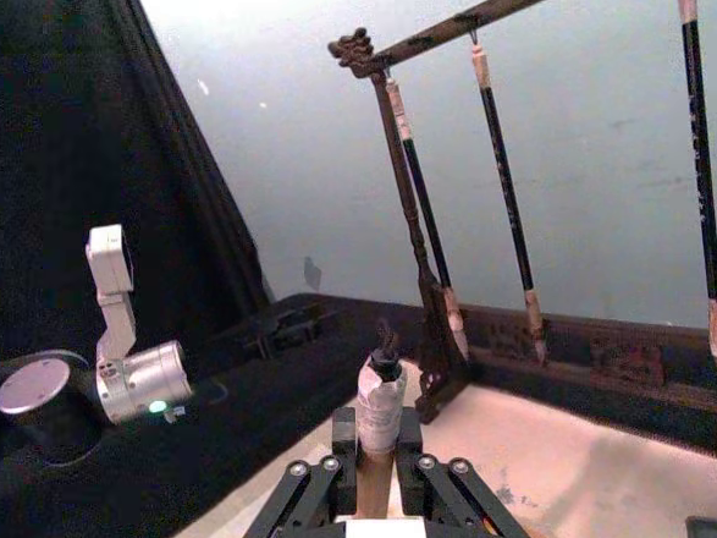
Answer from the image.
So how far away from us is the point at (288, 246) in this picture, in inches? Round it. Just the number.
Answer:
38
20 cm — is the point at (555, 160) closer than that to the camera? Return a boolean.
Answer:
false
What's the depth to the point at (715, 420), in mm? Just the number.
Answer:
363
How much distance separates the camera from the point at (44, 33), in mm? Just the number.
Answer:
866
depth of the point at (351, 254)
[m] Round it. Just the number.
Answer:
0.84
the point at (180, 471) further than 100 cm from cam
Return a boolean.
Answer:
false
